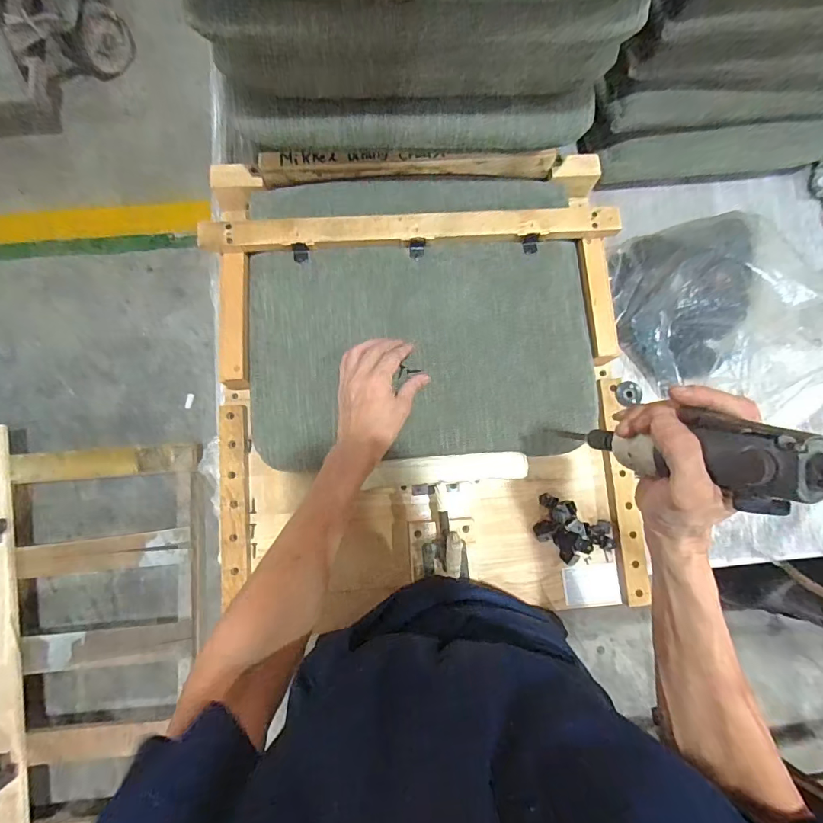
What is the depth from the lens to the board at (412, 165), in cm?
60.9
